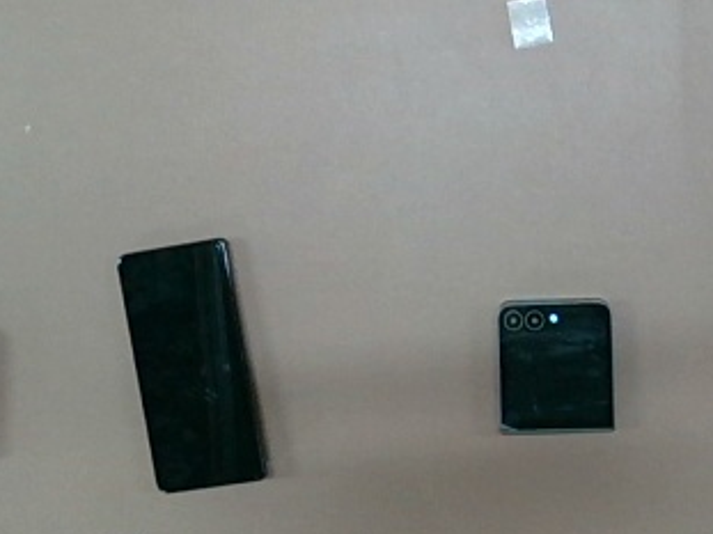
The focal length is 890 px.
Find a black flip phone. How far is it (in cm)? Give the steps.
Location: (196, 377)
Edges: (170, 245), (215, 484)
Apparent size = √((215 - 170)² + (484 - 245)²) = 243 px
Actual size ≈ 15.6 cm
Distance = focal length × actual size / apparent size = 890 × 15.6 / 243 = 57.1 cm
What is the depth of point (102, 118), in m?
0.564
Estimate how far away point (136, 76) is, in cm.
56.2
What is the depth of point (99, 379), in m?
0.576
